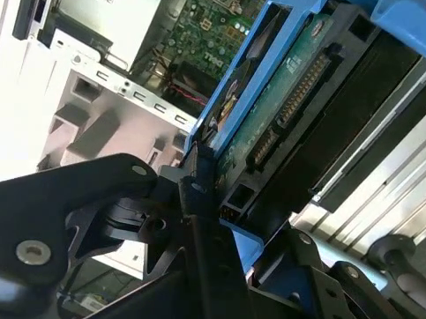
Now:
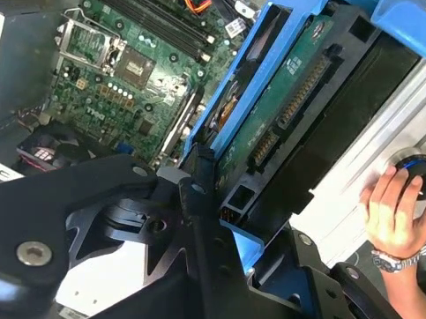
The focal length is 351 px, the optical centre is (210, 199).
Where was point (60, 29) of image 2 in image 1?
out of view
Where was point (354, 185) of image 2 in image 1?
out of view
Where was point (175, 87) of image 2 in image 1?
hidden
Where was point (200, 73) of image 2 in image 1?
hidden
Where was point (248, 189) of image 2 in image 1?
moved
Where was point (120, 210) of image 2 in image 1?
moved
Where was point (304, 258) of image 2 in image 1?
on the gripper
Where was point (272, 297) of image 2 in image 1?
on the gripper
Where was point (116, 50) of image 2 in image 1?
out of view
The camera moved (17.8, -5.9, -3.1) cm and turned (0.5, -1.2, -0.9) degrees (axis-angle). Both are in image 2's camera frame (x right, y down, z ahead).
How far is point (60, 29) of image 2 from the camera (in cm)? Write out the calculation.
Same point in image 1: out of view, so can't triangulate
Estimated depth ≈ 40.9 cm
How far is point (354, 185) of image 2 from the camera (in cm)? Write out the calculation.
Same point in image 1: out of view, so can't triangulate
Estimated depth ≈ 54.1 cm
